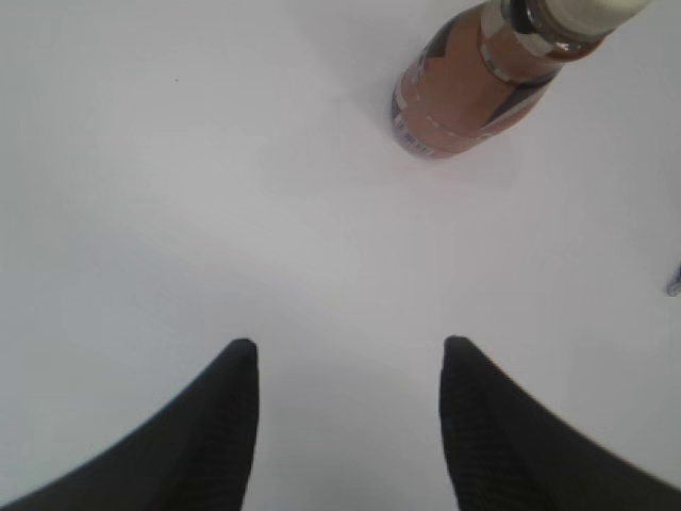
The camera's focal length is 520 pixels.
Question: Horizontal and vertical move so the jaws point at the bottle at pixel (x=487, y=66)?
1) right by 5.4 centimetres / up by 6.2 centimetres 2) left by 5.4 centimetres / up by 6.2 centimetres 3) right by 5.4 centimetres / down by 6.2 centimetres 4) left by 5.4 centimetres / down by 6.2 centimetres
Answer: 1

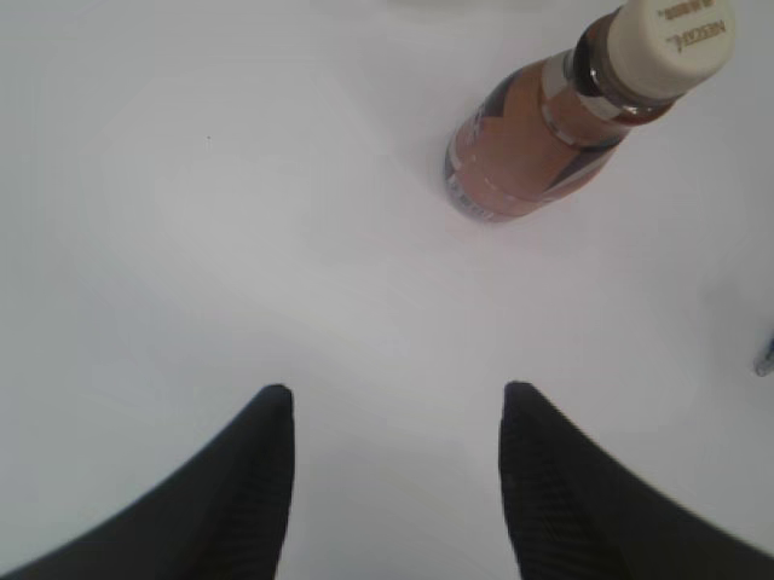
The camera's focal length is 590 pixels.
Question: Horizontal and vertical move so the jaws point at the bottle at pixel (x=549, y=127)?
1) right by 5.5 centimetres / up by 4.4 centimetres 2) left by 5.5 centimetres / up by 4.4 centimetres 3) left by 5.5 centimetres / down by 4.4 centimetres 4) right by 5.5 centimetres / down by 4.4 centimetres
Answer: 1

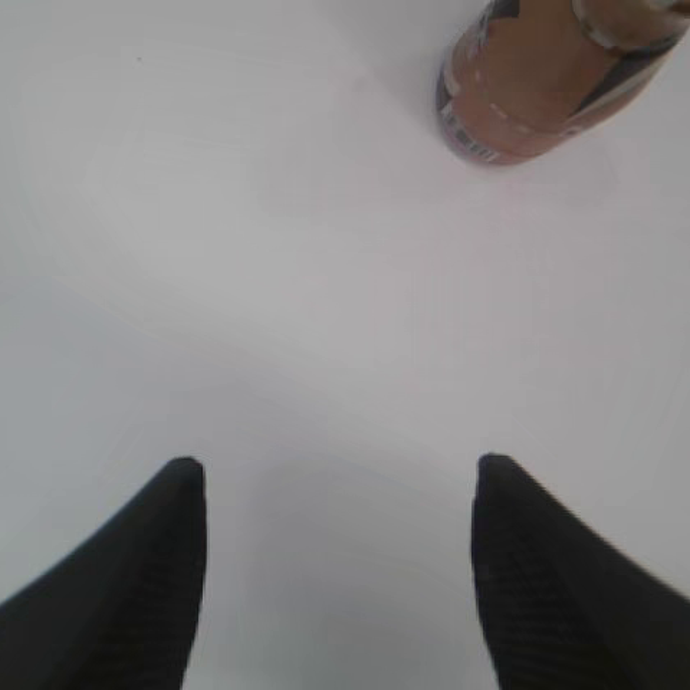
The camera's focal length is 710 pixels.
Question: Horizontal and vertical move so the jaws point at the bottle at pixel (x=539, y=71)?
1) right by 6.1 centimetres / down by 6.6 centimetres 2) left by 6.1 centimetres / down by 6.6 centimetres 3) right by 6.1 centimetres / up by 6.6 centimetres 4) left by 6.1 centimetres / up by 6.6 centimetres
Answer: 3

